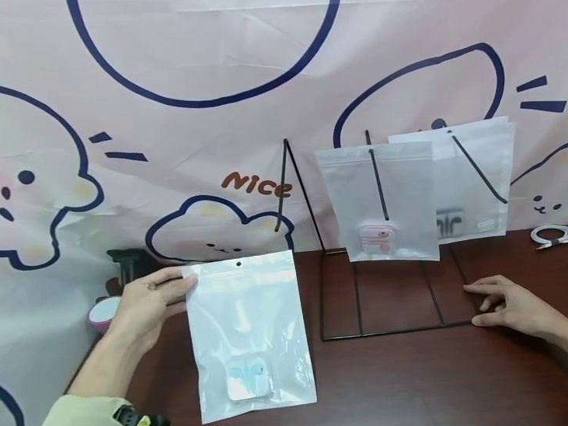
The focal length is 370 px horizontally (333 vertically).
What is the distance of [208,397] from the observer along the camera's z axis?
0.521 meters

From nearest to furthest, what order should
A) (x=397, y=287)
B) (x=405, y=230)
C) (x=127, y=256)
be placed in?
1. (x=405, y=230)
2. (x=397, y=287)
3. (x=127, y=256)

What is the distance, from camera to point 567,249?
583 millimetres

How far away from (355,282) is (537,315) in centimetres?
30.2

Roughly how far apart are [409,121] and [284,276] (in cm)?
31.4

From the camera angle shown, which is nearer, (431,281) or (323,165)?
(323,165)

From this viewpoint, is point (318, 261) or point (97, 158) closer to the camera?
point (97, 158)

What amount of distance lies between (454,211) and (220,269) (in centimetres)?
37.1

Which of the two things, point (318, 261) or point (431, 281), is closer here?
point (431, 281)

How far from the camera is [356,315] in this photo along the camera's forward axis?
59.0cm

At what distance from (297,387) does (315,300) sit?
170mm

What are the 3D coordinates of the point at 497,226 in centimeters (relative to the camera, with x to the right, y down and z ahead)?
(34.9, 2.3, 55.7)

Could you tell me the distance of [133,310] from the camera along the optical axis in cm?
49.5

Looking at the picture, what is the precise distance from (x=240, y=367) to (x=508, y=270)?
0.472 m

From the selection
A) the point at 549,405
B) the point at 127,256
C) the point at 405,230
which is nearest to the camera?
the point at 549,405

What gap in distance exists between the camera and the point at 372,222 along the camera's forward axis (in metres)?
0.569

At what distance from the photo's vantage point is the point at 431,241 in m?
0.555

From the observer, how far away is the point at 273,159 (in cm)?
57.0

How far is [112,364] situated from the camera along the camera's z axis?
45.6cm

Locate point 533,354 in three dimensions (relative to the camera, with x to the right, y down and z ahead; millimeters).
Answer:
(355, 226, 462)

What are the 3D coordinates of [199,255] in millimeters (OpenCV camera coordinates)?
(-154, 89, 744)

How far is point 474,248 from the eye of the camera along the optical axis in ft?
2.117

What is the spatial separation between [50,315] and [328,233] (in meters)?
0.445
